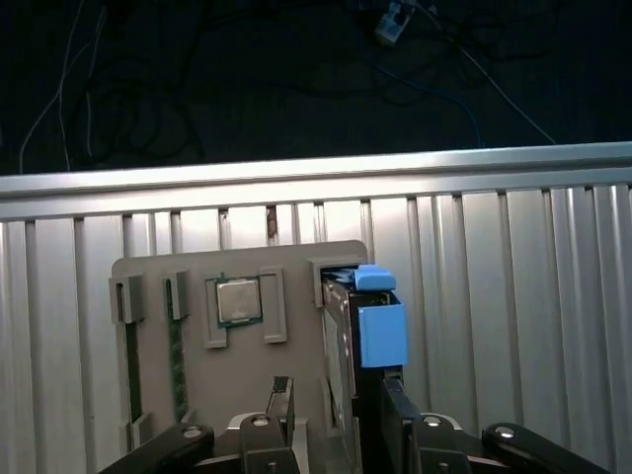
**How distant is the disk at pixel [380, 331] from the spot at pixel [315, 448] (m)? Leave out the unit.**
0.198

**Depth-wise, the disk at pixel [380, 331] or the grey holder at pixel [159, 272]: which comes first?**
disk

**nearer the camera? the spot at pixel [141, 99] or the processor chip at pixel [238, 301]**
processor chip at pixel [238, 301]

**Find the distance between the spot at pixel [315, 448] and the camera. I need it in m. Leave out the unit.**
0.316

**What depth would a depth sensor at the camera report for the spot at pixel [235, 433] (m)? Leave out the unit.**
0.109

